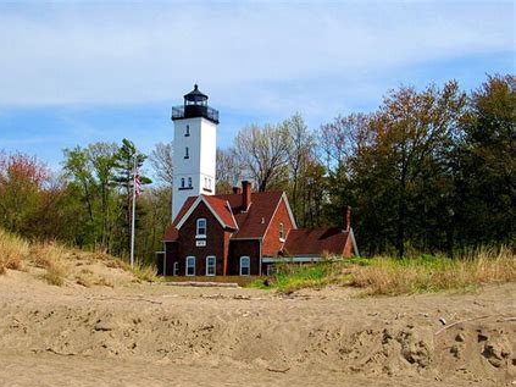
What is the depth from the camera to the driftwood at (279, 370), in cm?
922.7
